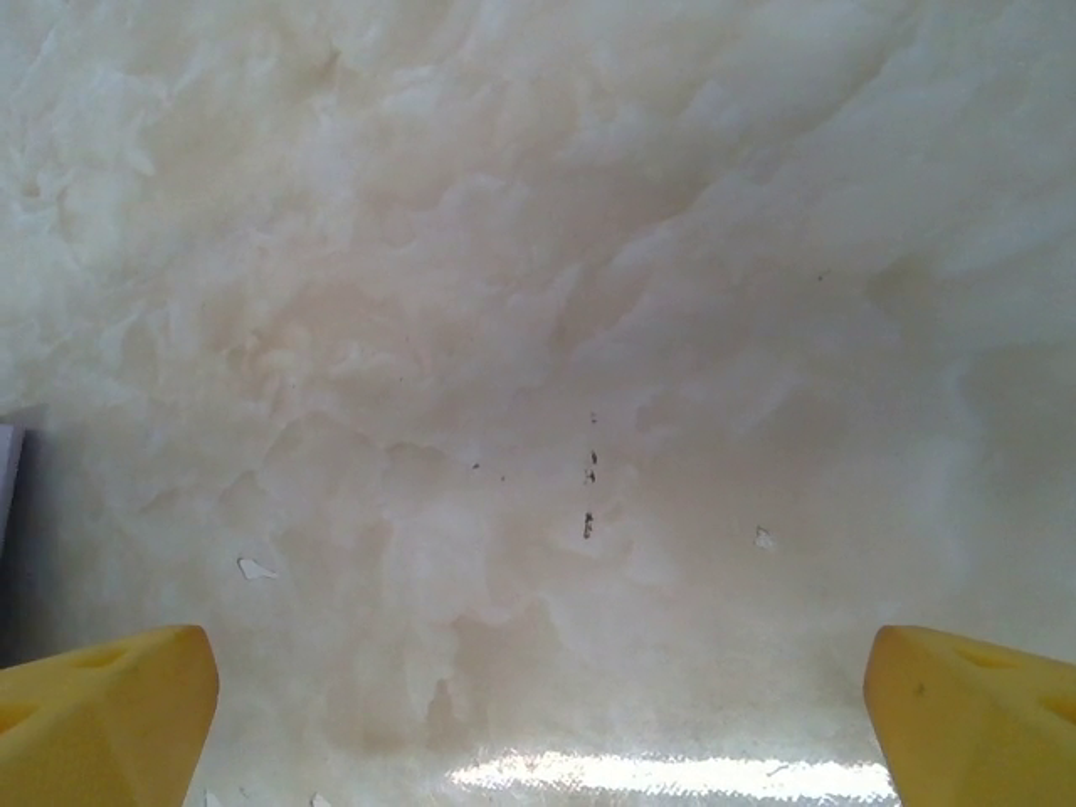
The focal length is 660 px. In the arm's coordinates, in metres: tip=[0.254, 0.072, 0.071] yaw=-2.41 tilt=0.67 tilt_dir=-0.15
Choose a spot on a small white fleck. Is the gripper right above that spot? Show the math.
Small white fleck: pixel (253, 570)
Spot straight below the gripper: (666, 577)
Error right in the picture ≈ -0.130 m
Error up in the picture ≈ -0.008 m
Picture right, in the arm's axes = (cos(yaw), sin(yaw)) = (cos(-2.41), sin(-2.41)) = (-0.744, -0.668)
Picture up, in the arm's axes = (-sin(yaw), cos(yaw)) = (0.668, -0.744)
Move = error right × picture right + error up × picture up = -0.130 × (-0.744, -0.668) + (-0.008) × (0.668, -0.744) = (0.091, 0.093) m
New position = tip + move = (0.254, 0.072) + (0.091, 0.093) = (0.345, 0.165) m
Distance to move = √(0.091² + 0.093²) = 0.130 m
Lined up (within 0.02 m)? 0.130 ≥ 0.02, so no
